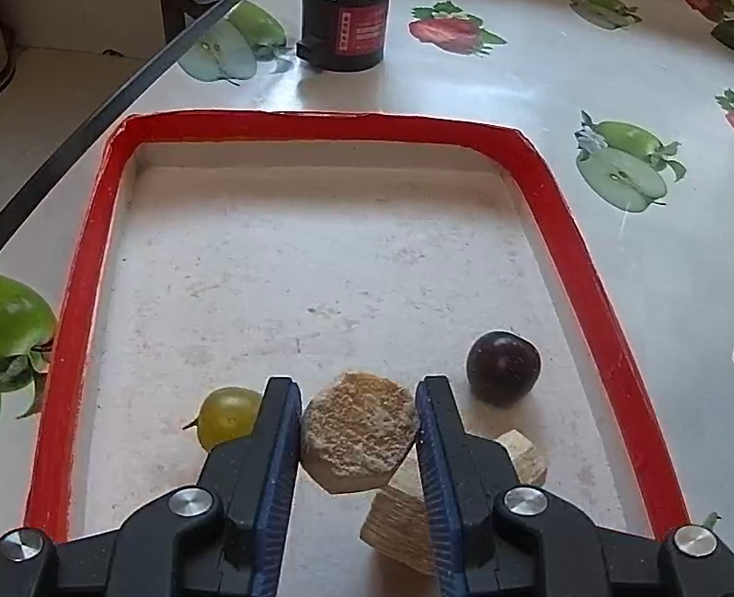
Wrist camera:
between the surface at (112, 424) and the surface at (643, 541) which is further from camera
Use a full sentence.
Of the surface at (112, 424) and the surface at (643, 541), the one farther from the camera is the surface at (112, 424).
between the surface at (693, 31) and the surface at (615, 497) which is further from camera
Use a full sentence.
Of the surface at (693, 31) and the surface at (615, 497), the one farther from the camera is the surface at (693, 31).
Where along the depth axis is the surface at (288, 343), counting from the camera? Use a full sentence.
The z-distance from the camera to the surface at (288, 343) is 21.7 cm.
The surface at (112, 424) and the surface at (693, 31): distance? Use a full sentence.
In the real scene, the surface at (112, 424) and the surface at (693, 31) are separated by 62.0 cm, point to point.
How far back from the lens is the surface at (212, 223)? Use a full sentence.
The range from the camera to the surface at (212, 223) is 24.8 cm.
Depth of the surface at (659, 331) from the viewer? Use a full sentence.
From where the picture was taken, the surface at (659, 331) is about 24.6 cm away.
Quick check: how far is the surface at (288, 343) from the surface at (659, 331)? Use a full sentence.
The straight-line distance between the surface at (288, 343) and the surface at (659, 331) is 17.2 cm.
